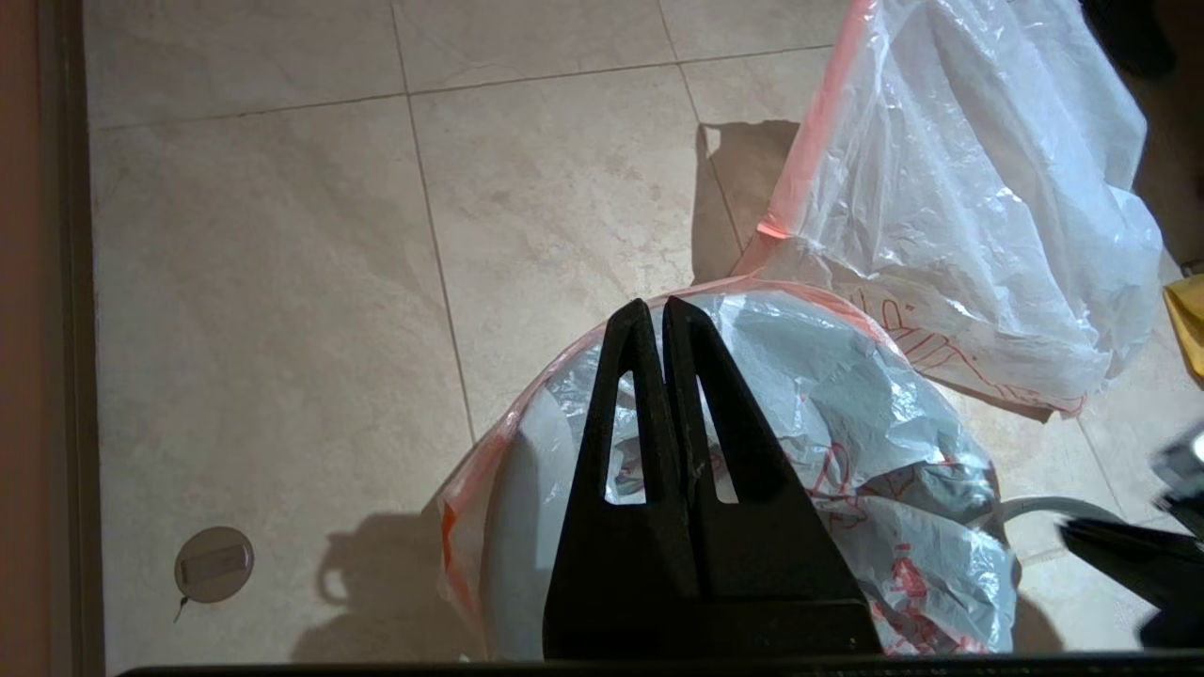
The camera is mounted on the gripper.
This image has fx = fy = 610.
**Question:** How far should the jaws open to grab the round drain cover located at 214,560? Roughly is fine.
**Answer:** 6 cm

